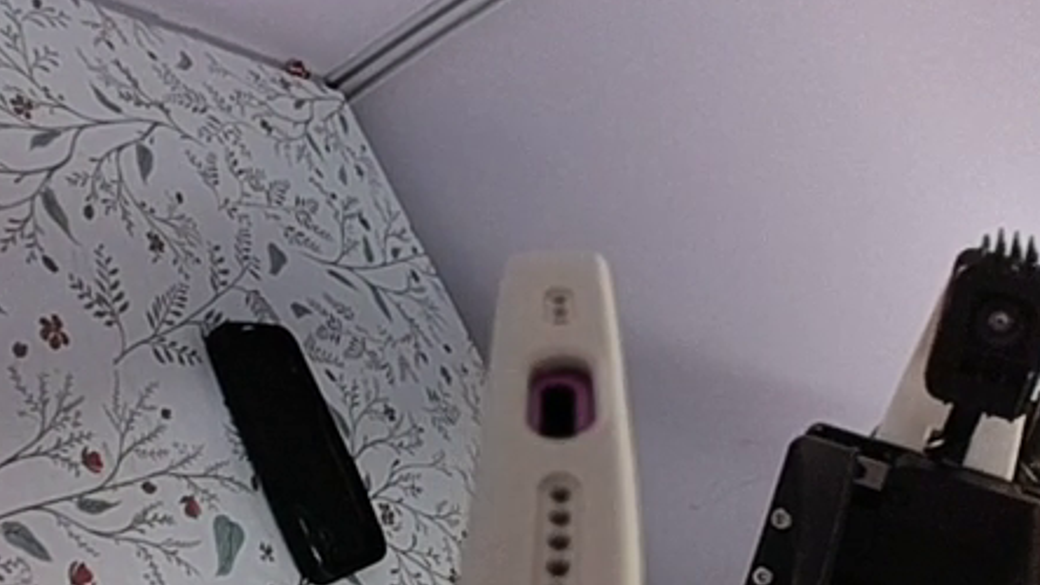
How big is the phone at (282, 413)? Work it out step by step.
Actual span ≈ 15.2 cm
Opposite edges: (243, 323), (351, 574)
Apparent span = √((351 − 243)² + (574 − 323)²) = 273 px
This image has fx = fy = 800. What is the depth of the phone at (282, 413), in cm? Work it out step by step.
Depth = focal length × actual span ÷ apparent span = 800 × 15.2 ÷ 273 = 44.5 cm
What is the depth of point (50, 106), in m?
0.356
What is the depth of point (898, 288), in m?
0.725
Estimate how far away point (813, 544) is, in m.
0.208
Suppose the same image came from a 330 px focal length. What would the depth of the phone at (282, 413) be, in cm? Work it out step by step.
Depth = focal length × actual span ÷ apparent span = 330 × 15.2 ÷ 273 = 18.4 cm
